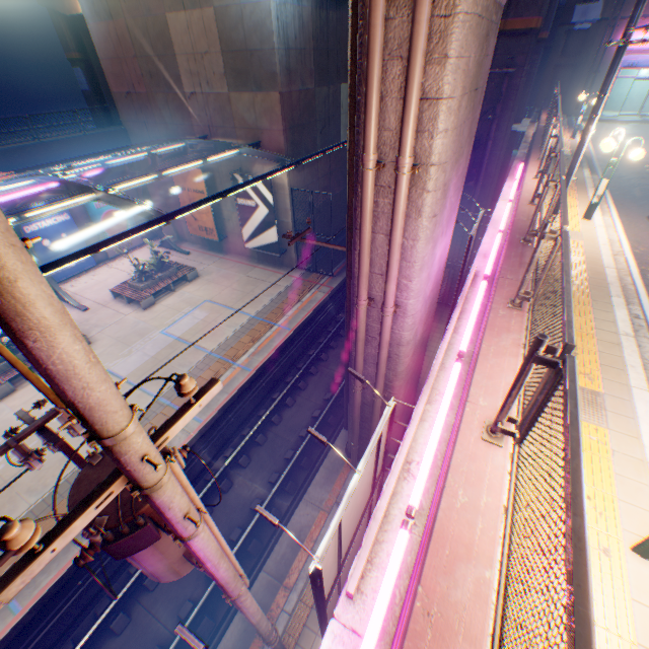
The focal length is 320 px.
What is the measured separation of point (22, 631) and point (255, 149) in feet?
58.3

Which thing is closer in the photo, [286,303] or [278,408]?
[278,408]

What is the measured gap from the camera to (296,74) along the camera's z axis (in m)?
15.4

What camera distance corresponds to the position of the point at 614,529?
3.49m

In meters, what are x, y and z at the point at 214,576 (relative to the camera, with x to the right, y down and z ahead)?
(-1.06, 2.42, 3.11)

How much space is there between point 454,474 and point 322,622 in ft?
15.2

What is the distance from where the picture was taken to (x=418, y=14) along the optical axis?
141 inches

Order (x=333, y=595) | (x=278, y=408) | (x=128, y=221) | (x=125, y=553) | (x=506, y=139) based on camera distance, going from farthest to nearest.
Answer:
(x=128, y=221) → (x=506, y=139) → (x=278, y=408) → (x=333, y=595) → (x=125, y=553)

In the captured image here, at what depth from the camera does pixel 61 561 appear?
8.60 meters

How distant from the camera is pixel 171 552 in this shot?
10.9 ft

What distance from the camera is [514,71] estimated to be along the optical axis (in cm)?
1372

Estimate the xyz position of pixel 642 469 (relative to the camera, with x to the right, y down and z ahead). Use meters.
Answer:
(3.91, 1.78, 3.99)

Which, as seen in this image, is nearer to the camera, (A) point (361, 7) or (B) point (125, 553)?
(B) point (125, 553)

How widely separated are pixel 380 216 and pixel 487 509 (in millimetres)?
4403

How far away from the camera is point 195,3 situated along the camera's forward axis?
14266mm

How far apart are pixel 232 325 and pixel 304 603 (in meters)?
11.5

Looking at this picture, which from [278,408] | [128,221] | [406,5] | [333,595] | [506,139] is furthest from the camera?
[128,221]

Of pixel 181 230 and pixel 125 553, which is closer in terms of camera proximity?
pixel 125 553

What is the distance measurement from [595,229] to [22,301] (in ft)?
40.9

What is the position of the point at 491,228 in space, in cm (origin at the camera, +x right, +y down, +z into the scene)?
(468, -269, 910)

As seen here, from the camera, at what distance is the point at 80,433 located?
16.3ft

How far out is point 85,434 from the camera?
166 cm

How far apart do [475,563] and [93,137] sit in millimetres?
25664
